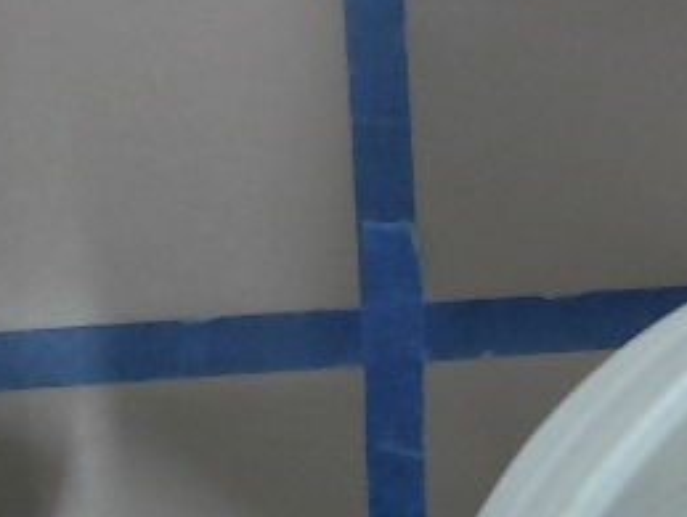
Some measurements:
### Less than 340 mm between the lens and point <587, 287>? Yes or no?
Yes.

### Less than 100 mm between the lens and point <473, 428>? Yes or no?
No.

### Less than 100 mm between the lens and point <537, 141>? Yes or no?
No.

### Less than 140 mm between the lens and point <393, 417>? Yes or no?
No.

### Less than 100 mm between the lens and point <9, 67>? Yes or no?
No.

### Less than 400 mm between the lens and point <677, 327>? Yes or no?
Yes.

